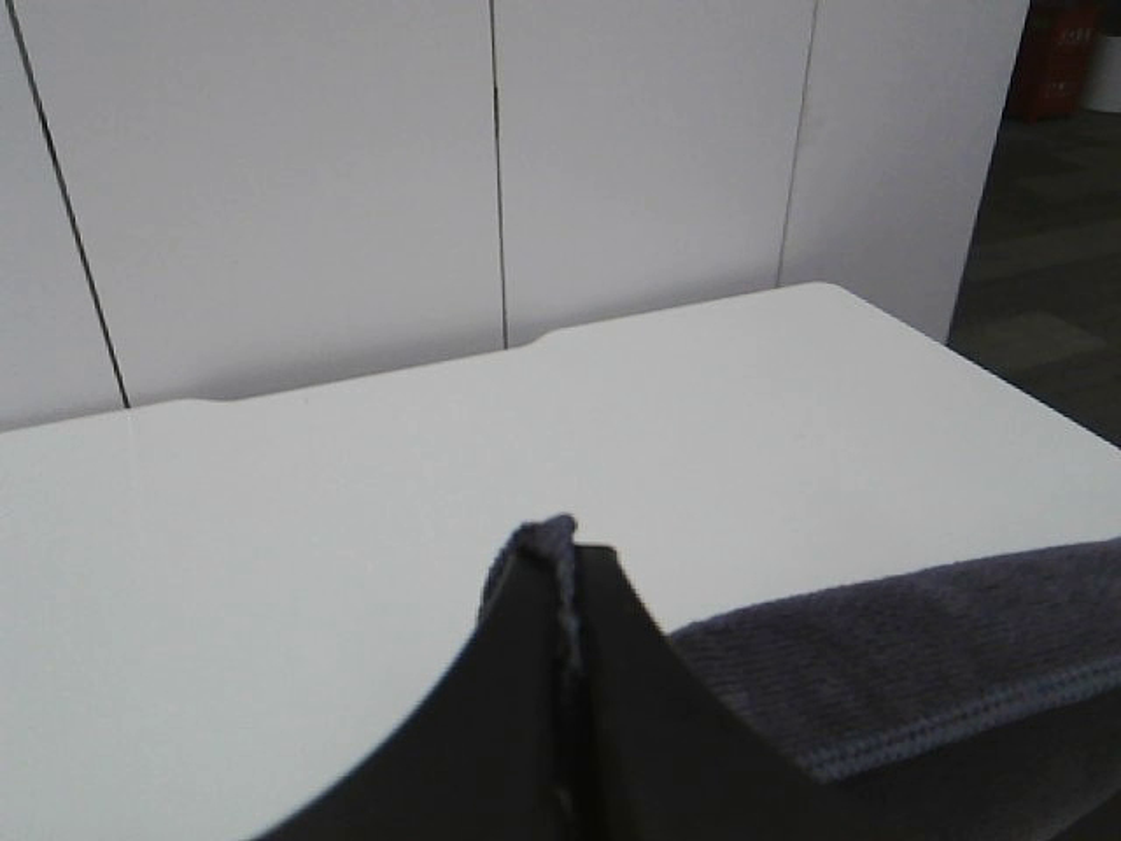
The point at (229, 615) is 0.0 centimetres above the table.
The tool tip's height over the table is 36.8 centimetres.
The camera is 45.5 centimetres above the table.
